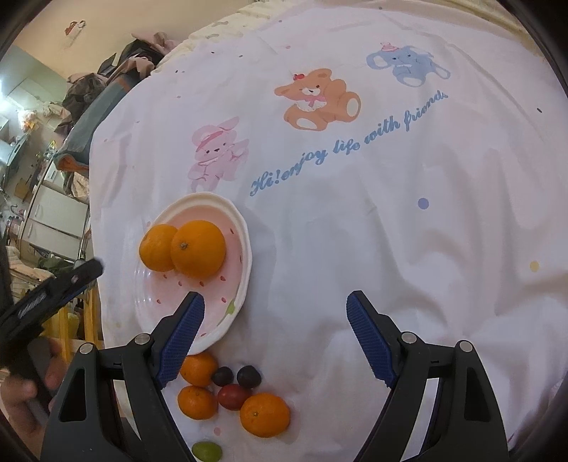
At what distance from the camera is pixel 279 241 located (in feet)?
0.685

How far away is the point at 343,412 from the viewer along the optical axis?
126 millimetres

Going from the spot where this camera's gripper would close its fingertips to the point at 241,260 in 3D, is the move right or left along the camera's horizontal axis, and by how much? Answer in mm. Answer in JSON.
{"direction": "left", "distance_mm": 36}

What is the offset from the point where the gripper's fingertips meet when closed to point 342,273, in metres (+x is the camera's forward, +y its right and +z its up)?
(0.045, 0.055, 0.005)

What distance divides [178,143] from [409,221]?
1.262 feet

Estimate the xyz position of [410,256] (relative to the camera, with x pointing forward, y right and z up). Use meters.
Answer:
(0.151, 0.108, -0.016)

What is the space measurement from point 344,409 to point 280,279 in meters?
0.129

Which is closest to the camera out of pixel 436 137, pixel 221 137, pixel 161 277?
pixel 436 137

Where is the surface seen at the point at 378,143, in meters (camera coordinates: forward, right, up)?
(0.194, 0.106, 0.096)

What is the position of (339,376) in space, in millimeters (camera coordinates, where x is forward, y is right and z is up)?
(145, 52, -112)

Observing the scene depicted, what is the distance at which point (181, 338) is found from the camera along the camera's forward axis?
0.273ft

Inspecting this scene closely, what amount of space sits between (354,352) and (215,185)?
0.823ft

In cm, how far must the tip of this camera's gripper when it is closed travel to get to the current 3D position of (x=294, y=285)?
6.1

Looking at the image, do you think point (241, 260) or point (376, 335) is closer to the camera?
point (376, 335)

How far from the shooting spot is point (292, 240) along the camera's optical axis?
0.663 ft

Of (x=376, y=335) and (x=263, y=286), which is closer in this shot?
(x=376, y=335)

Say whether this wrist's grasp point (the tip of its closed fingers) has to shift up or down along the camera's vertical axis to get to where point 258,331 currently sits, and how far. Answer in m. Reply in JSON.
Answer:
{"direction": "down", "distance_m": 0.052}

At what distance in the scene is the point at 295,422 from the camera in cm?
13.7

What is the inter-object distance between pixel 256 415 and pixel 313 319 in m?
0.098

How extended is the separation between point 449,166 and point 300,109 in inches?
7.66

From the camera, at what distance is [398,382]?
0.050 metres

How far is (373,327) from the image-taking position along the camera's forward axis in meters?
0.080

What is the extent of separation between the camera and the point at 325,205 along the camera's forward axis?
19.8cm

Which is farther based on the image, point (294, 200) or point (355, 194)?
point (294, 200)

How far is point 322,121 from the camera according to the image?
23.3cm

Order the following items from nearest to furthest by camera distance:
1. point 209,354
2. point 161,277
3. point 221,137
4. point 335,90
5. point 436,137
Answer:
point 436,137, point 209,354, point 335,90, point 161,277, point 221,137

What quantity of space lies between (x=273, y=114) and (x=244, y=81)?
15.0 centimetres
